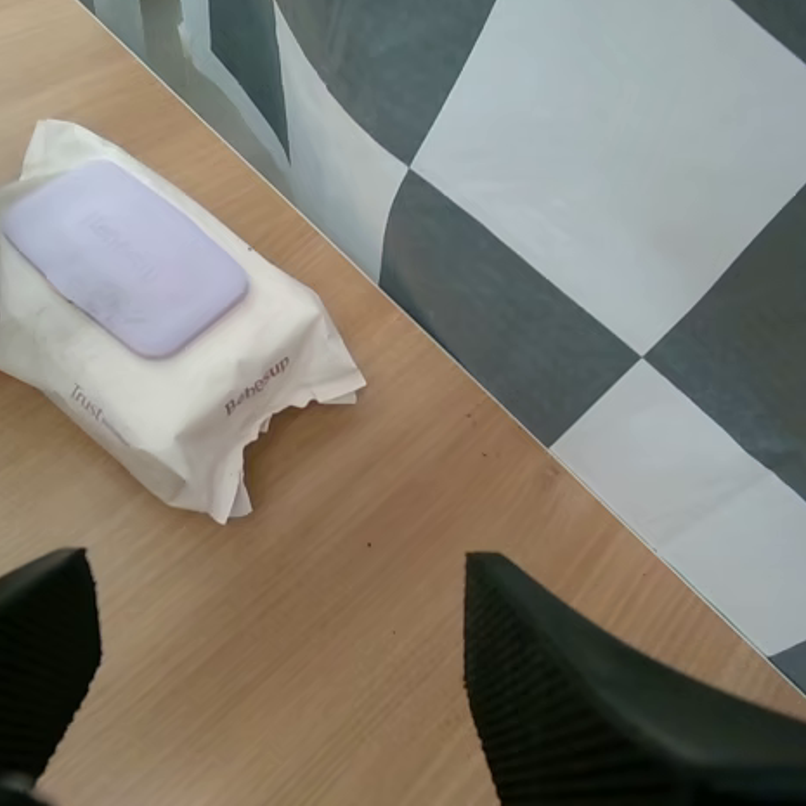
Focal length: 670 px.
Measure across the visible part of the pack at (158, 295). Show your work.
Actual size ≈ 11.9 cm
Endpoints: (68, 414), (217, 219)
Size in the image = sqrt((217 - 68)^2 + (414 - 219)^2) = 245 px
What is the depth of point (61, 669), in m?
0.10
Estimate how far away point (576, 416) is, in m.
0.36
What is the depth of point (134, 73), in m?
0.46
